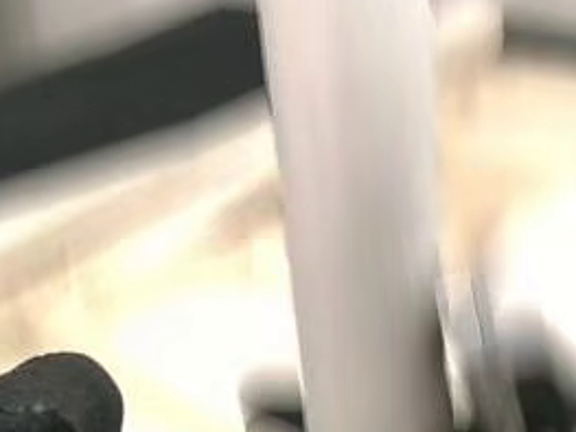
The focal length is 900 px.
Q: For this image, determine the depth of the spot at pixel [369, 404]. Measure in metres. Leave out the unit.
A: 0.19
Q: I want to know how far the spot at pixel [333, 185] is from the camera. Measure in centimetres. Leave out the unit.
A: 18
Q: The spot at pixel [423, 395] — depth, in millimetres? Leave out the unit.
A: 190
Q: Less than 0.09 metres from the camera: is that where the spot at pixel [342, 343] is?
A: no
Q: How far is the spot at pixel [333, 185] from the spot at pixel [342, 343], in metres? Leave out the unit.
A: 0.03
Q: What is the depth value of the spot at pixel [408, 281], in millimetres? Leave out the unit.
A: 183
